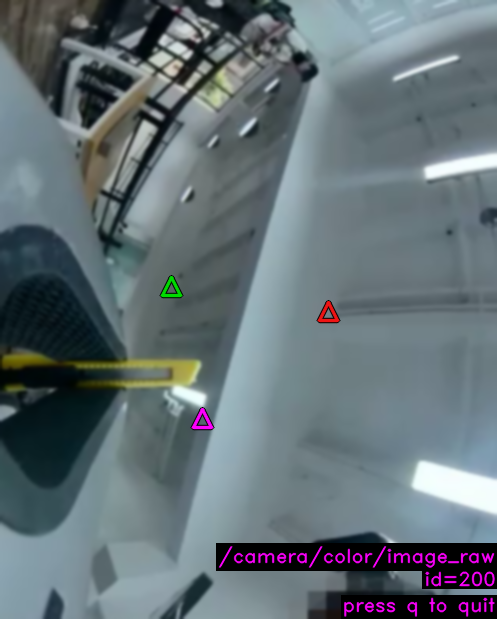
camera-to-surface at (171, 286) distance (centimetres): 771
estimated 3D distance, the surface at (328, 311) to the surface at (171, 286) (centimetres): 614
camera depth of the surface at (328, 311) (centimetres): 270
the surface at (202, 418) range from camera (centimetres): 168
